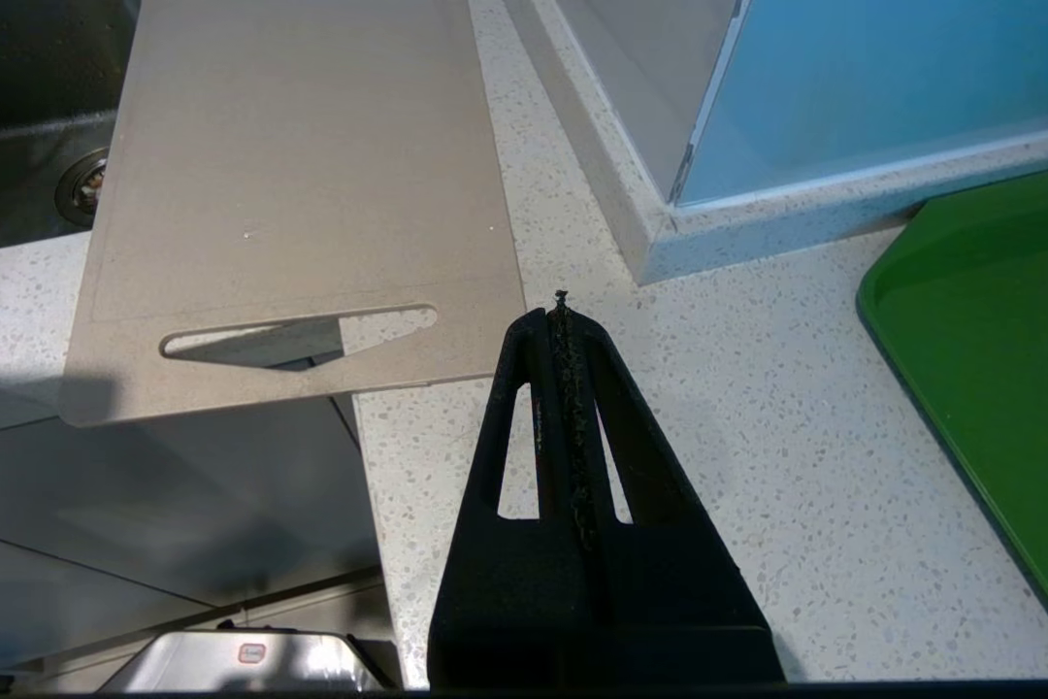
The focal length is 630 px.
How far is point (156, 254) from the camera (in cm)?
37.6
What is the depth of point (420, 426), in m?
0.320
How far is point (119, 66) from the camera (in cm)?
66.6
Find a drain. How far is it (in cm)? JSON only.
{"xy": [77, 195], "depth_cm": 66.6}
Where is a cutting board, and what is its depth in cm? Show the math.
Pixel: (305, 200)
Edges: (97, 215), (498, 166)
Size in the image = √((498 - 97)² + (215 - 166)²) = 404 px
Real size ≈ 25.6 cm
Depth = focal length · real size / size in the image = 630 · 25.6 / 404 = 39.9 cm
